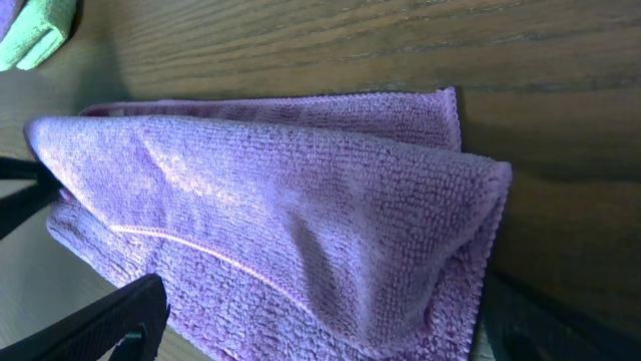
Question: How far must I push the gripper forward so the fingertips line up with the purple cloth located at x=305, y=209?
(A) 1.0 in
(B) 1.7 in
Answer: (A) 1.0 in

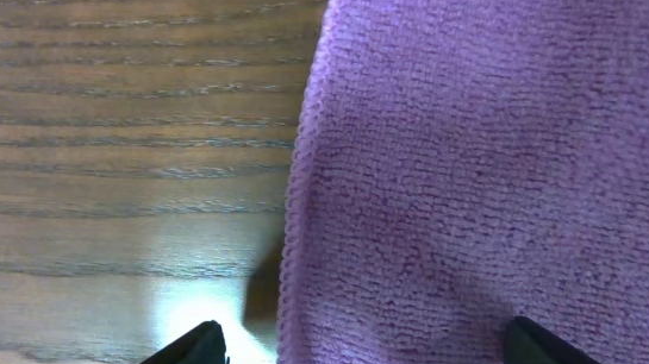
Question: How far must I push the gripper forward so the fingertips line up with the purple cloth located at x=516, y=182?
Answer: 0.5 in

